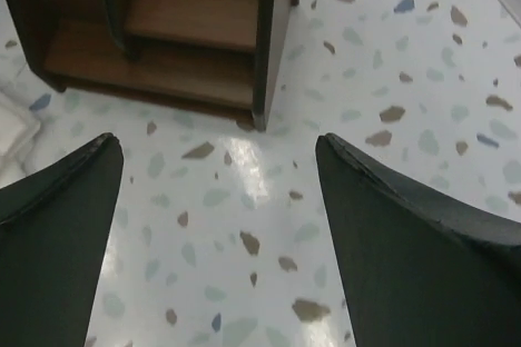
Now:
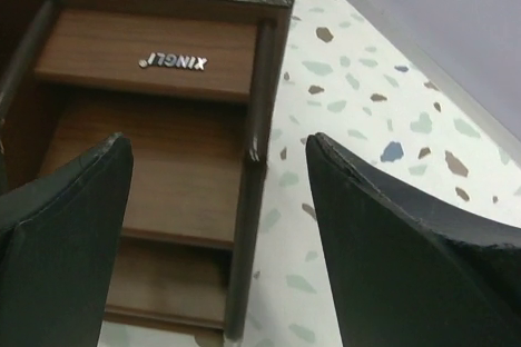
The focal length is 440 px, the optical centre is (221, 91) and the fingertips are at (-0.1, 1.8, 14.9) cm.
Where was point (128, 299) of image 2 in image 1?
[190, 88]
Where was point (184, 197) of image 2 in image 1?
[225, 18]
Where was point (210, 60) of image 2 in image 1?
out of view
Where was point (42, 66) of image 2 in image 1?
out of view
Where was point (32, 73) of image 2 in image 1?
out of view
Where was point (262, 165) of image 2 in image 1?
out of view
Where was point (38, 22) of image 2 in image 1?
out of view
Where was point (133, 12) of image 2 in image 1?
out of view
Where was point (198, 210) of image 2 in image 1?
[233, 26]
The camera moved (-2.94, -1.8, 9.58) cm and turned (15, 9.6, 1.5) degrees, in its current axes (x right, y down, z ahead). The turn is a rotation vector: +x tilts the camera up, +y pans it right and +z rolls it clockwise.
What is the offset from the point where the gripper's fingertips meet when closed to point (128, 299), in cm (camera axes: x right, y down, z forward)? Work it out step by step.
In image 1: (190, 88)
Lens distortion: small
With the camera's turn undone = (190, 88) rotated by (-15, -9.6, -1.5) degrees = (113, 209)
Shift in y = 209 - 299 = -90 px
Pixels from centre = 209 - 91 = 118 px
Depth = (focal length * move down - pixels from centre * move ahead) / shift = (440 * (-1.8) - 118 * 9.58) / (-90) = (-792 - 1130.44) / (-90) = -1922.44 / (-90) = 21.4 cm
Right of the camera = (x - centre x) * depth / focal length = (128 - 221) * 21.4 / 440 = -4.5 cm
Down from the camera = (y - centre y) * depth / focal length = (299 - 91) * 21.4 / 440 = 10.1 cm
Offset = (right, down, depth) - fingertips = (-4.5, 10.1, 21.4) - (-0.1, 1.8, 14.9) = (-4.4, 8.3, 6.5) cm
If I closed now, would that point be between the fingertips? no
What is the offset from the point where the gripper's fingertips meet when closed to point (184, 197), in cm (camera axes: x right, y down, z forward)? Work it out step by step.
In image 1: (225, 18)
Lens distortion: small
With the camera's turn undone = (225, 18) rotated by (-15, -9.6, -1.5) degrees = (150, 135)
Shift in y = 135 - 197 = -62 px
Pixels from centre = 135 - 91 = 44 px
Depth = (focal length * move down - pixels from centre * move ahead) / shift = (440 * (-1.8) - 44 * 9.58) / (-62) = (-792 - 421.52) / (-62) = -1213.52 / (-62) = 19.6 cm
Right of the camera = (x - centre x) * depth / focal length = (184 - 221) * 19.6 / 440 = -1.6 cm
Down from the camera = (y - centre y) * depth / focal length = (197 - 91) * 19.6 / 440 = 4.7 cm
Offset = (right, down, depth) - fingertips = (-1.6, 4.7, 19.6) - (-0.1, 1.8, 14.9) = (-1.5, 2.9, 4.7) cm
If I closed now, would that point be between the fingertips? no
